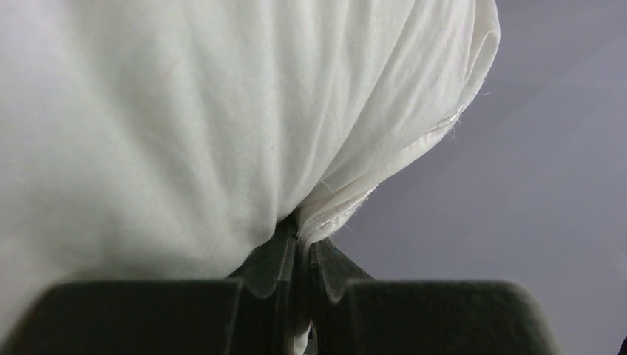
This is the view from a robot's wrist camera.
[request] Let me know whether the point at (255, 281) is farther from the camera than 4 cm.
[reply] Yes.
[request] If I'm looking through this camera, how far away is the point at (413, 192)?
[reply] ~75.4 cm.
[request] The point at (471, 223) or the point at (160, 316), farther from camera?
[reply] The point at (471, 223).
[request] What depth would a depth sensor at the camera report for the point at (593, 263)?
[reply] ~64.0 cm.
